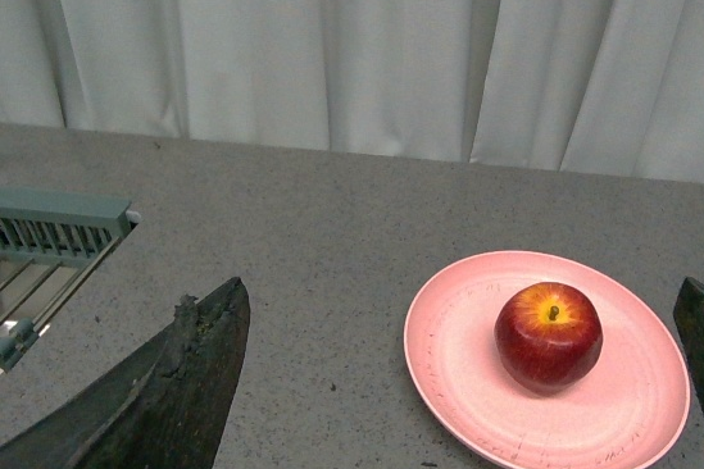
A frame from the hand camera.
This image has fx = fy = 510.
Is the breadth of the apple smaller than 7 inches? yep
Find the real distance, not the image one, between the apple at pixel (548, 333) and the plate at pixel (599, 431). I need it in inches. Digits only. 3.4
